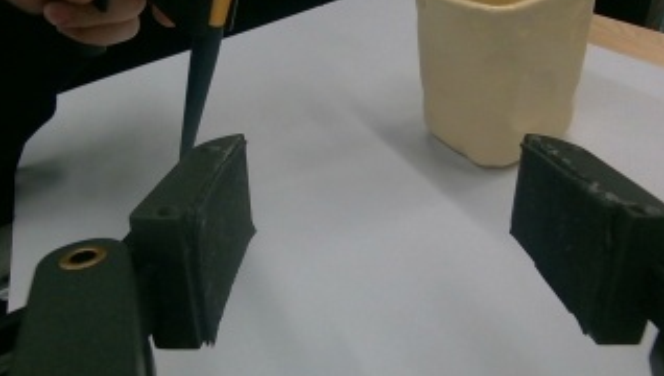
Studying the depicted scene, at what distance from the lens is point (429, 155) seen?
321mm

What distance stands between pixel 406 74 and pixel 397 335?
10.49 inches

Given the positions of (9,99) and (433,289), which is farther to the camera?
(9,99)

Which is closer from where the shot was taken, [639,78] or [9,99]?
[9,99]

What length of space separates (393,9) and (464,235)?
0.372 meters

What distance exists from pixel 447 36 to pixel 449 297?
147 millimetres

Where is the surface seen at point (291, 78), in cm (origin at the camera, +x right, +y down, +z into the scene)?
(-3.9, -10.8, 45.0)

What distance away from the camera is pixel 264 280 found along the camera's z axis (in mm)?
263

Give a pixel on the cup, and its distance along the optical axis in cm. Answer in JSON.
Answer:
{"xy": [506, 59], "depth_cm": 23.9}

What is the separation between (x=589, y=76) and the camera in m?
0.362

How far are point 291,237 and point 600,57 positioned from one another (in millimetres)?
313

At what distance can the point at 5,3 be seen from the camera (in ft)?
0.890

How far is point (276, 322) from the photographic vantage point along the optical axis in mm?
240

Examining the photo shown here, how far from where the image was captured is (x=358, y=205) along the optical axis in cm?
29.5

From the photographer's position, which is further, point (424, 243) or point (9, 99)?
point (9, 99)

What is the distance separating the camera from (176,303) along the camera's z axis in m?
0.079

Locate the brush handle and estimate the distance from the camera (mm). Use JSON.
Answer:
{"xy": [201, 69], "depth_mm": 229}

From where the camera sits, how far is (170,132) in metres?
0.408

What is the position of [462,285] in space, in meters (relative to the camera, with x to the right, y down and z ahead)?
(0.069, 0.051, 0.235)
